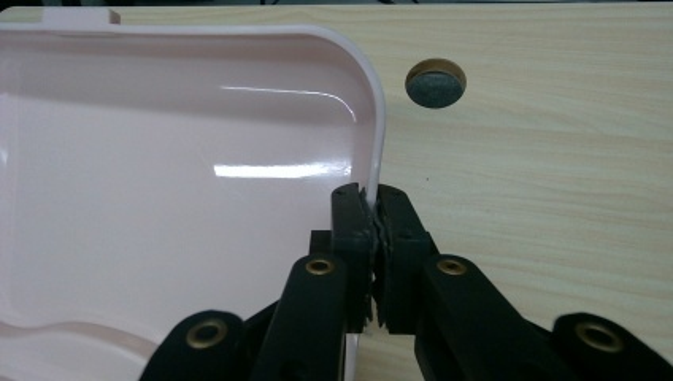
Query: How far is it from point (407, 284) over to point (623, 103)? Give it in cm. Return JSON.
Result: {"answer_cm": 27.5}
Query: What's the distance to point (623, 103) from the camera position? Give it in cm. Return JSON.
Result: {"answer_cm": 25.1}
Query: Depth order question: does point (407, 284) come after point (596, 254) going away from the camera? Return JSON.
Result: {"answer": false}
